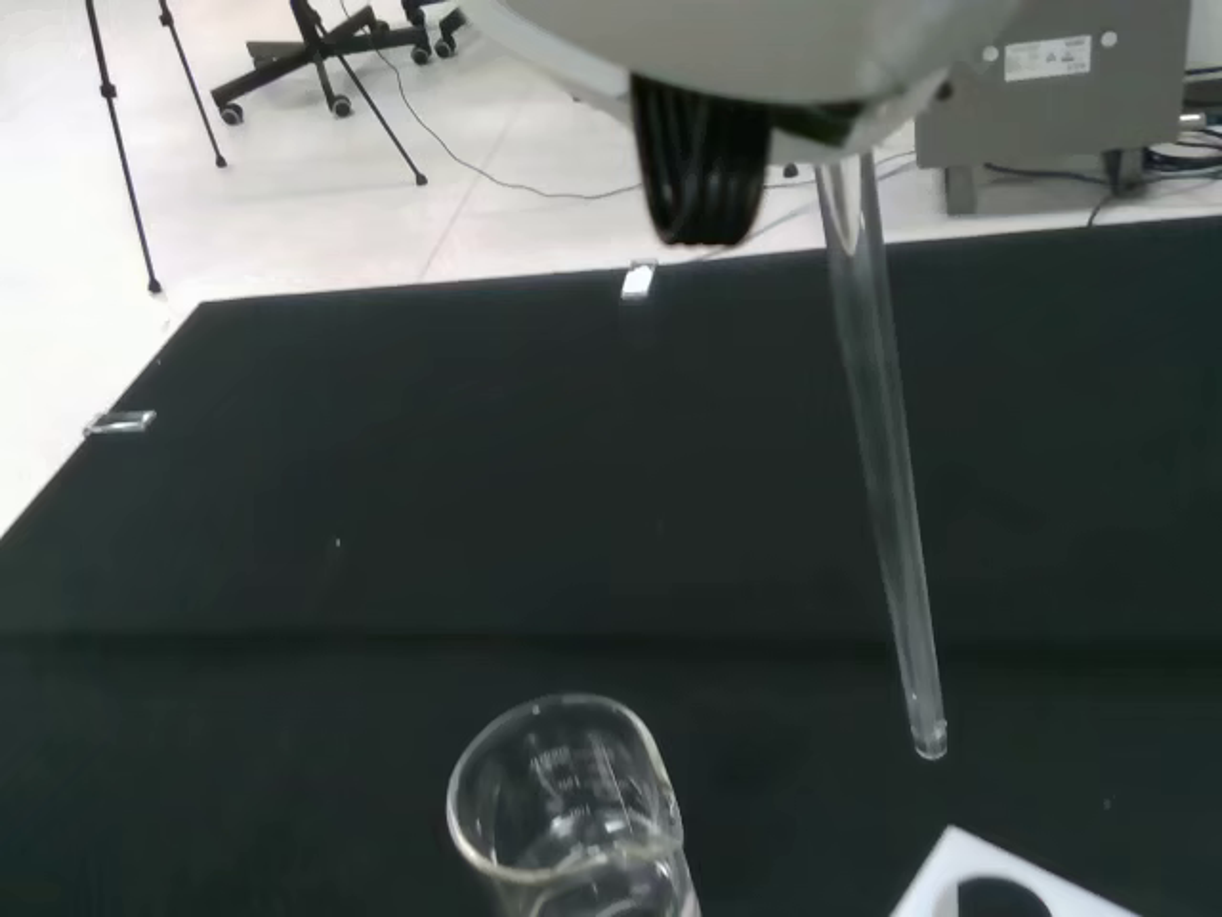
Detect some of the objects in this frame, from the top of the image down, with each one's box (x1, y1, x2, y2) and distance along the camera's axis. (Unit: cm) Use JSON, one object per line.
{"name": "gray metal equipment box", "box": [916, 0, 1190, 212], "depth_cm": 203.7}
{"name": "clear glass beaker", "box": [447, 695, 699, 917], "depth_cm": 41.2}
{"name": "white block with hole", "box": [892, 827, 1136, 917], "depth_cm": 32.4}

